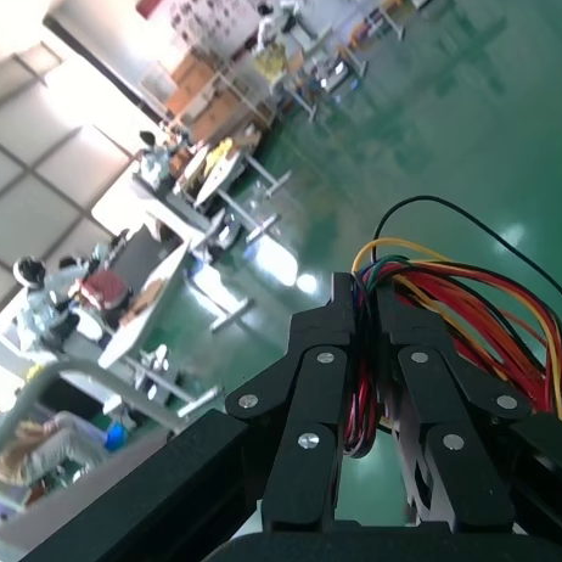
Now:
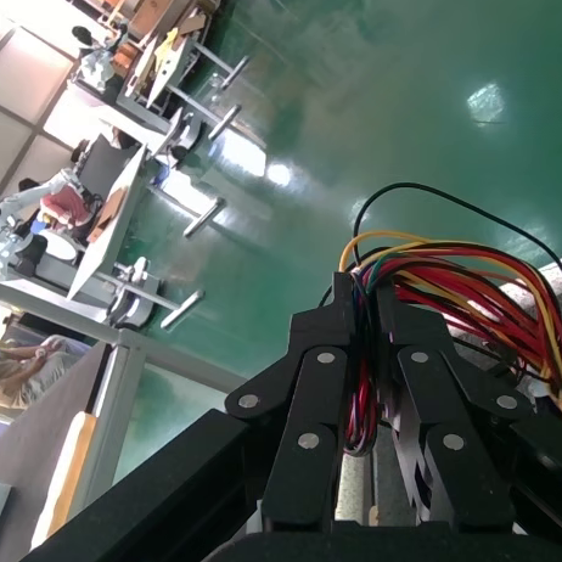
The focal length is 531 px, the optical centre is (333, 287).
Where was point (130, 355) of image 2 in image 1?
hidden
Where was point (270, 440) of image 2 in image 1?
on the gripper
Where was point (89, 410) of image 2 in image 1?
hidden
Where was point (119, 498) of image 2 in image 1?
on the gripper
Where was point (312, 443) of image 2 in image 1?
on the gripper
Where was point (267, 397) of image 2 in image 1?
on the gripper
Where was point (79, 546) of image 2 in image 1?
on the gripper
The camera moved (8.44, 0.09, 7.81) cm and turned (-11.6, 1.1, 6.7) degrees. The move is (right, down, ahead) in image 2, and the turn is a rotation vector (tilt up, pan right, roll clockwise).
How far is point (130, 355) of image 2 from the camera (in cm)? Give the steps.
Same point in image 1: hidden, so can't triangulate
Depth by eye ≈ 86.9 cm
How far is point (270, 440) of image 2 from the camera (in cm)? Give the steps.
Same point in image 1: it moves with the camera, so can't triangulate
Depth by eye ≈ 10.8 cm
